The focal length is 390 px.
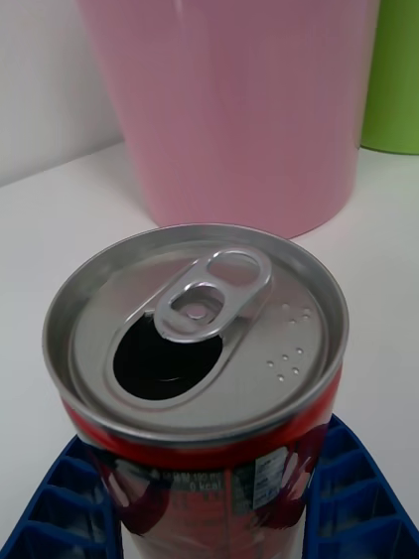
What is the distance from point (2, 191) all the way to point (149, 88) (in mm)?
221

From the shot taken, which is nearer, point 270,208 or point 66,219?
point 270,208

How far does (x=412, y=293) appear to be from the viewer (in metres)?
0.192

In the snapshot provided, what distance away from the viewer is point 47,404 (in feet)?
0.592

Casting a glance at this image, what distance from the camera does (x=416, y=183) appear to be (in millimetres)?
258

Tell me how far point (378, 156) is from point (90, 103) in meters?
0.246

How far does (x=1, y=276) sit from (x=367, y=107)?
0.278 m

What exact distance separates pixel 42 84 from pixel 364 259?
287 millimetres

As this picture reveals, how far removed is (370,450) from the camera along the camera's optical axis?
141mm

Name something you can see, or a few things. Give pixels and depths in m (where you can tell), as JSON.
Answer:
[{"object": "tall pink plastic cup-shaped bin", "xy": [234, 83], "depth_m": 0.171}, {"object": "small red aluminium drink can", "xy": [204, 381]}, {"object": "white tabletop", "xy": [39, 222], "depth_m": 0.296}, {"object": "lime green plastic bin", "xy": [417, 54], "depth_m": 0.237}]

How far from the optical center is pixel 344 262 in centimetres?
21.6

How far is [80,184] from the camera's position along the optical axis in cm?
33.0

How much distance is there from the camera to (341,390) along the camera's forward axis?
0.527ft

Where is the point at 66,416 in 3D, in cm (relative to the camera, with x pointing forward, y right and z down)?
(17.4, -6.4, 6.1)

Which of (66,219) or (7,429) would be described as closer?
(7,429)

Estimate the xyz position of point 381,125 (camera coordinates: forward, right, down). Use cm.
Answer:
(27.8, 12.4, -11.1)

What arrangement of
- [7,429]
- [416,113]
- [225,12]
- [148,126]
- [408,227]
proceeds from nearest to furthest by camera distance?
[225,12] < [7,429] < [148,126] < [408,227] < [416,113]

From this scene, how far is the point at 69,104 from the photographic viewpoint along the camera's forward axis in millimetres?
338
